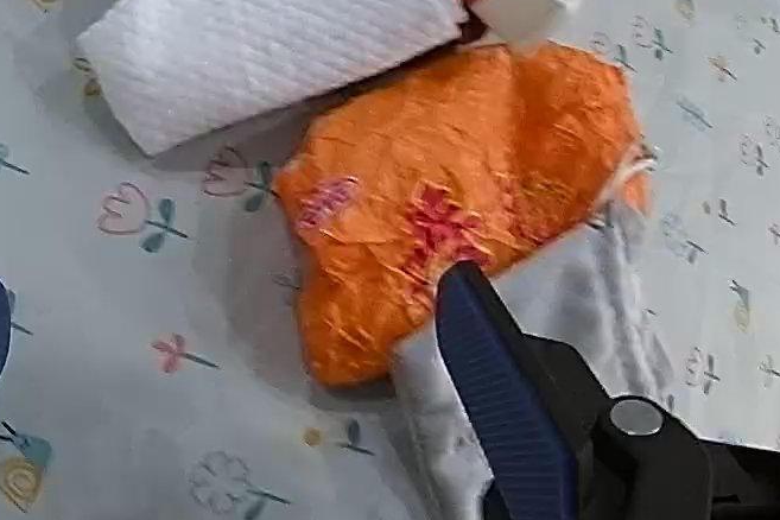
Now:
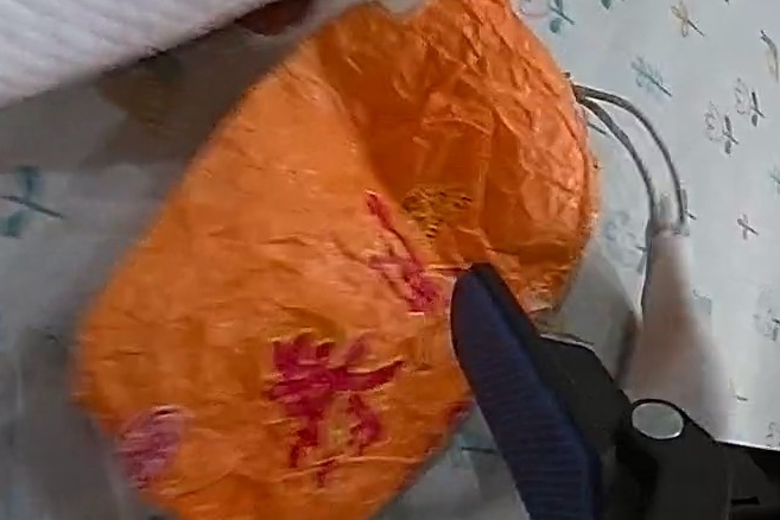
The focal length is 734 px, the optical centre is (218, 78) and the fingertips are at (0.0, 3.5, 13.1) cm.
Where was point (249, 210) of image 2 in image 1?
[407, 196]
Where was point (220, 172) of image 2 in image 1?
[384, 167]
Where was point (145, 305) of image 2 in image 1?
[339, 266]
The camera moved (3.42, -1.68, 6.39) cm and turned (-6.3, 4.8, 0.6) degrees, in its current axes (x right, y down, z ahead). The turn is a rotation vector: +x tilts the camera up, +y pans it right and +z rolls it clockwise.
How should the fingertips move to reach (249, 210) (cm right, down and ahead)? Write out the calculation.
Match in image 1: (407, 196)
Lens distortion: too large to triangulate
Depth by eye ≈ 12.9 cm
Right of the camera = (x − centre x) × depth / focal length = (249 − 218) × 12.9 / 734 = 0.5 cm
Down from the camera = (y − centre y) × depth / focal length = (210 − 78) × 12.9 / 734 = 2.3 cm
From the fingertips = (right, down, depth) − fingertips = (0.5, 2.3, 12.9) − (0.0, 3.5, 13.1) = (0.5, -1.2, -0.2) cm
Would closing now pinch that exact spot? maybe
